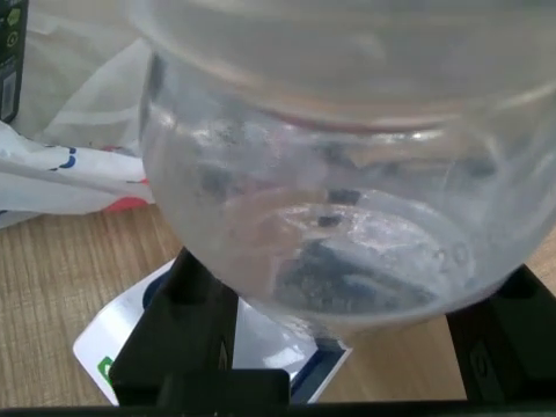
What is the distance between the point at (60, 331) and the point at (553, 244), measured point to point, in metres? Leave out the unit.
0.404
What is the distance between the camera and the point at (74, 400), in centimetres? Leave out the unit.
16.6
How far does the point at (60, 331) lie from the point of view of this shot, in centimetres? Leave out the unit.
17.5
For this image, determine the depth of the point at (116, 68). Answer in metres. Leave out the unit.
0.268
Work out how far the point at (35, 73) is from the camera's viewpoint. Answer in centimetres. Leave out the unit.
23.4
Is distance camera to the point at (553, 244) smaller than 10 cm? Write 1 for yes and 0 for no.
0
